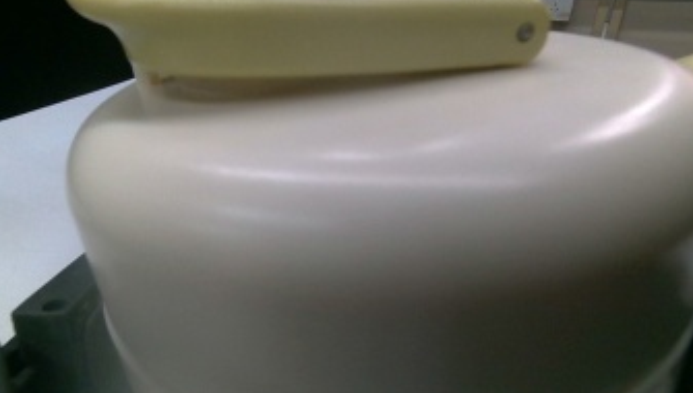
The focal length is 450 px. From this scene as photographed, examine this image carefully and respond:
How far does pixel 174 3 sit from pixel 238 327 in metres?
0.038

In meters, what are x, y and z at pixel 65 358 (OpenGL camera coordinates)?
(-0.040, -0.023, -0.062)

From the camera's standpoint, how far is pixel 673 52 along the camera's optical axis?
1.177 meters

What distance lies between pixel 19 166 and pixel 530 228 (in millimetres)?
439

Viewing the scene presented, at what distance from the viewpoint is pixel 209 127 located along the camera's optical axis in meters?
0.056

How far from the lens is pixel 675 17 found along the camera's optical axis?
114.2 centimetres

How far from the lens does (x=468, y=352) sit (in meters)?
0.047

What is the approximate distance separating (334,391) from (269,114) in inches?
1.34

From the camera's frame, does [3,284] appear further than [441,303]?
Yes

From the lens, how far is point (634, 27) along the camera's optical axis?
1196mm

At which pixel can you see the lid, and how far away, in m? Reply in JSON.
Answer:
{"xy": [396, 243], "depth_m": 0.045}

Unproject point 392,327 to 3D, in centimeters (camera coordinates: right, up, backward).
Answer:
(0.5, -1.3, -4.6)

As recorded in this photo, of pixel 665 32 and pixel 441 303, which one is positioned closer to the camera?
pixel 441 303

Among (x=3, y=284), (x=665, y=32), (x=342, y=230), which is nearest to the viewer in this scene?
(x=342, y=230)

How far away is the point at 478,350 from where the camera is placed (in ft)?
0.156

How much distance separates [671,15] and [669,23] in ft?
0.064

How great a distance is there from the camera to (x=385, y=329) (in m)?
0.046

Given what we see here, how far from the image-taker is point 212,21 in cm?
5.3
